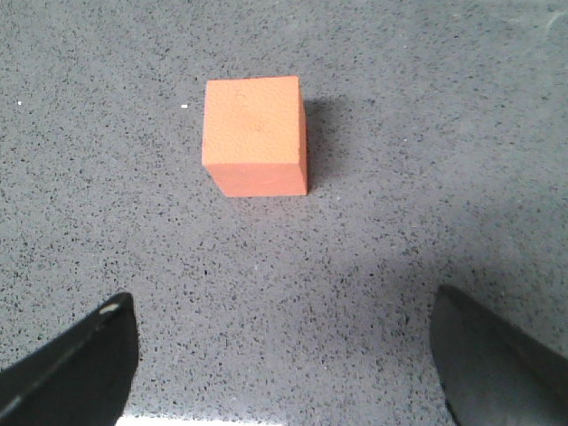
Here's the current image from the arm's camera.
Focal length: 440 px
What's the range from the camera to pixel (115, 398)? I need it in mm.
around 101 millimeters
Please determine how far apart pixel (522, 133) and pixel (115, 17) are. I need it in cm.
around 34.4 centimeters
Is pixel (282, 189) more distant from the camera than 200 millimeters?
yep
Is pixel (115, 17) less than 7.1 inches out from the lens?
nope
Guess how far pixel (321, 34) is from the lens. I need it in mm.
around 360 millimeters
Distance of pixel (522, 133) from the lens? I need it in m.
around 0.318 meters
